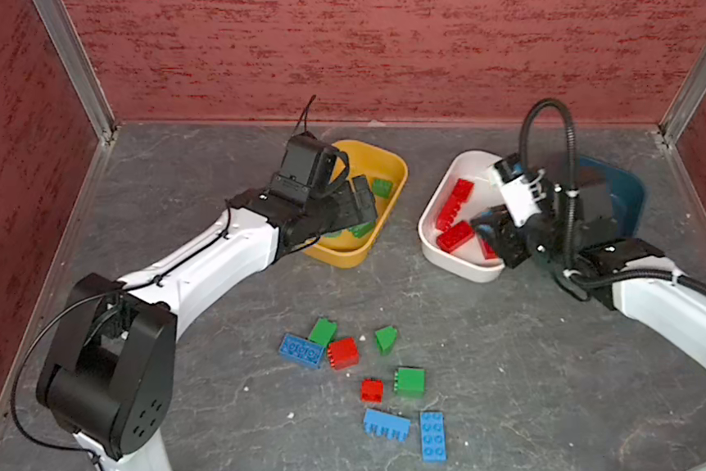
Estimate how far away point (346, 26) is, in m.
1.078
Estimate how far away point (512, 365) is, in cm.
91.8
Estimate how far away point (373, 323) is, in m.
0.962
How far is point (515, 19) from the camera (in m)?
1.062
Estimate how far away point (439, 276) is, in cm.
101.8
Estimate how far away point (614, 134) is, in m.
1.230
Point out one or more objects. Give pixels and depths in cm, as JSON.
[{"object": "blue lego under pile", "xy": [307, 355], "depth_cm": 91.0}, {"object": "green lego small", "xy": [386, 339], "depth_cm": 91.6}, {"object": "green lego pile", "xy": [322, 330], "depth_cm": 92.2}, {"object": "green lego square", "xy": [409, 382], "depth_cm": 87.7}, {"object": "red lego pile bottom", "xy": [344, 354], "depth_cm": 91.8}]
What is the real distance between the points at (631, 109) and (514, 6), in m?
0.396
